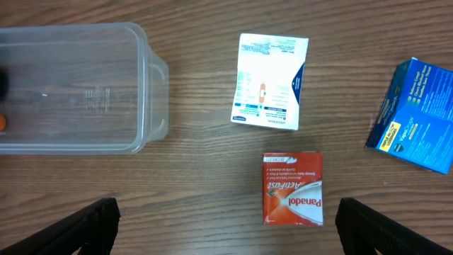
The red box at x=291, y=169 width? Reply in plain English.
roughly 6.8 cm
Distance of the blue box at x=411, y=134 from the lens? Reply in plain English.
The blue box at x=411, y=134 sits about 25.8 cm away.
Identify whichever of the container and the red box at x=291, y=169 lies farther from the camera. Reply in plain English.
The more distant is the container.
